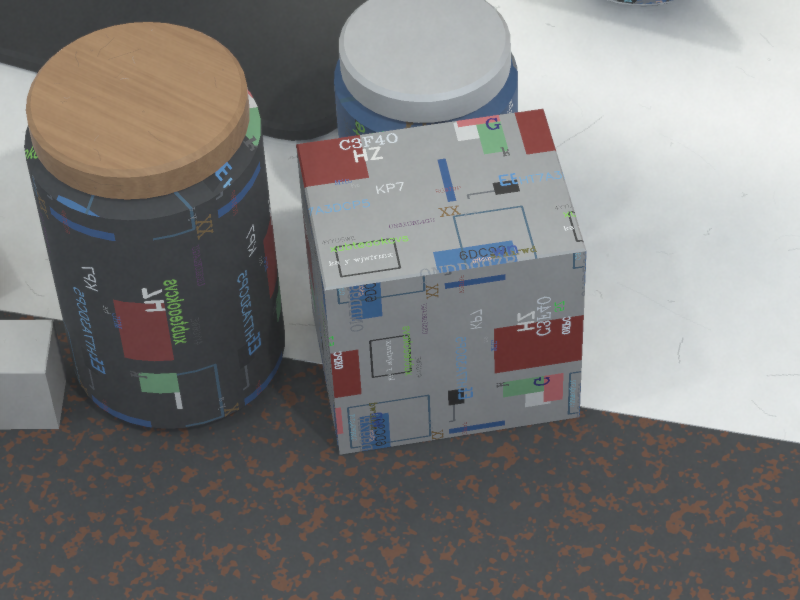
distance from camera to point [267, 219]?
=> The camera is 33.3 inches from point [267, 219].
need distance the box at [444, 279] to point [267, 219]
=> 3.1 inches or so.
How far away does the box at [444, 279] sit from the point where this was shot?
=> Around 31.9 inches.
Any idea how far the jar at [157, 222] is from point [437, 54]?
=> Estimated: 5.5 inches.
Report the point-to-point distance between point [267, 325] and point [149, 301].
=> Estimated: 2.5 inches.
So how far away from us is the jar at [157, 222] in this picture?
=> Roughly 31.3 inches from the viewpoint.
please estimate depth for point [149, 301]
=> Roughly 32.5 inches from the viewpoint.
